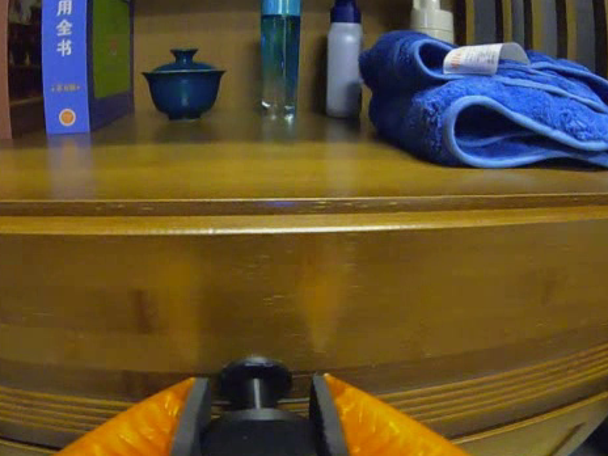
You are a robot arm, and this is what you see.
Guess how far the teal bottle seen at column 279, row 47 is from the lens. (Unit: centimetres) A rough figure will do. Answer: ~35 cm.
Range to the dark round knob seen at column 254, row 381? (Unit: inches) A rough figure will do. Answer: ~5 in.
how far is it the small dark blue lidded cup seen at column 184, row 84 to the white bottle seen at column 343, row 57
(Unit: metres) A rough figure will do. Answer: ~0.15 m.
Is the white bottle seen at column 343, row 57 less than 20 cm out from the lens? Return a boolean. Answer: False
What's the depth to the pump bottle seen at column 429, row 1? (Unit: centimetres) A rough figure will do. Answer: ~35 cm.
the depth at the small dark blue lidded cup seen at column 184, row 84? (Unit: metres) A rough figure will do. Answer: ~0.32 m.
